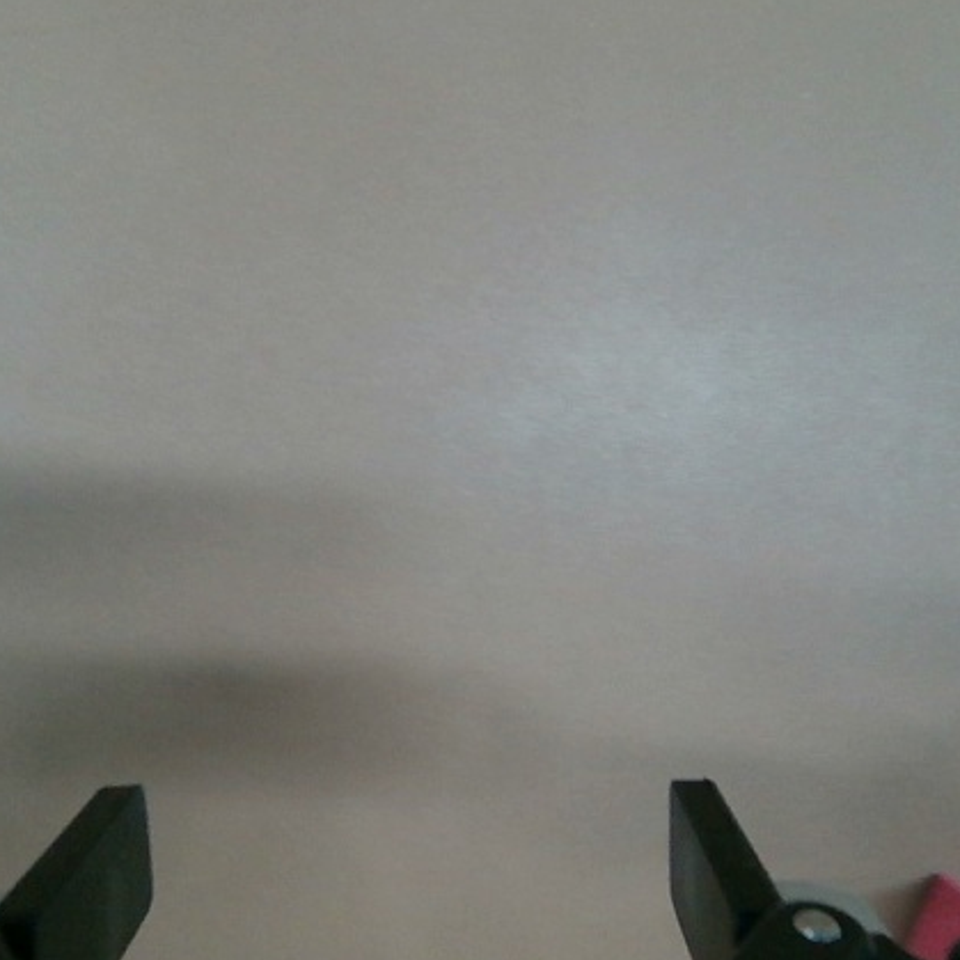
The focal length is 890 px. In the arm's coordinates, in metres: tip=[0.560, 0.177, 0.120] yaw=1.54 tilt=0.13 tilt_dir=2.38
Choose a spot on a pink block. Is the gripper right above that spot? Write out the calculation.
Pink block: pixel (956, 913)
Spot straight below the gripper: (401, 647)
Gap right in the picture ≈ 0.186 m
Gap up in the picture ≈ -0.096 m
Picture right, in the arm's axes = (cos(yaw), sin(yaw)) = (cos(1.54), sin(1.54)) = (0.031, 1.000)
Picture up, in the arm's axes = (-sin(yaw), cos(yaw)) = (-1.000, 0.031)
Move = gap right × picture right + gap up × picture up = 0.186 × (0.031, 1.000) + (-0.096) × (-1.000, 0.031) = (0.102, 0.183) m
Goal = tip + move = (0.560, 0.177) + (0.102, 0.183) = (0.662, 0.360) m
Length of the move = √(0.102² + 0.183²) = 0.210 m
Lined up (within 0.02 m)? 0.210 ≥ 0.02, so no
